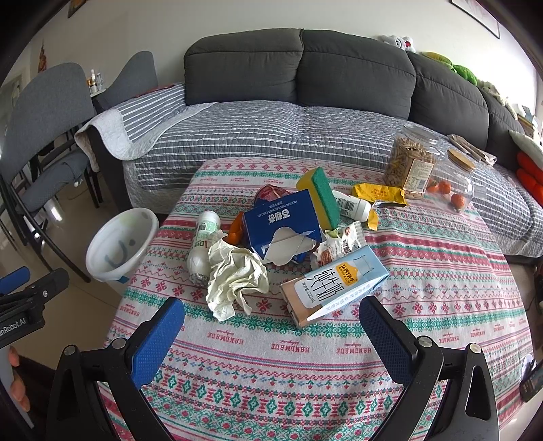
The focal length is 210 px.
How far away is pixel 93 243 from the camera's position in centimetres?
33.3

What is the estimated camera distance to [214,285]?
0.225 m

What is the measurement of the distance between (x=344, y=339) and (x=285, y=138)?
0.461 meters

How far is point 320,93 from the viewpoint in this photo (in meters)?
0.740

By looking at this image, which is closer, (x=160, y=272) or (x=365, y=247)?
(x=365, y=247)

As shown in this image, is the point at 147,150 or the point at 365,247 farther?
the point at 147,150

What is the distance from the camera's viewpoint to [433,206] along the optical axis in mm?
364

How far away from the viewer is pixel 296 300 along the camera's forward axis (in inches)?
8.02

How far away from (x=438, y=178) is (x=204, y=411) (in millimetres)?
653

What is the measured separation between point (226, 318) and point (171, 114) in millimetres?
899

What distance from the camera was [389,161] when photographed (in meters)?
0.398

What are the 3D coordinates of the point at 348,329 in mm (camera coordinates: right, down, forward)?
(85, 104, 211)

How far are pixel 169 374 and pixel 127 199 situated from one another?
2.507 ft

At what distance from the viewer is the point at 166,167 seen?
536 mm

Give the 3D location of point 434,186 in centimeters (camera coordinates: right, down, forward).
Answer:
(38.9, -12.6, 38.2)

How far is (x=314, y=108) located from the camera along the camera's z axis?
752 mm

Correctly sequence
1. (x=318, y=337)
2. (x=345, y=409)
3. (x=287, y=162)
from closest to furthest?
1. (x=345, y=409)
2. (x=318, y=337)
3. (x=287, y=162)
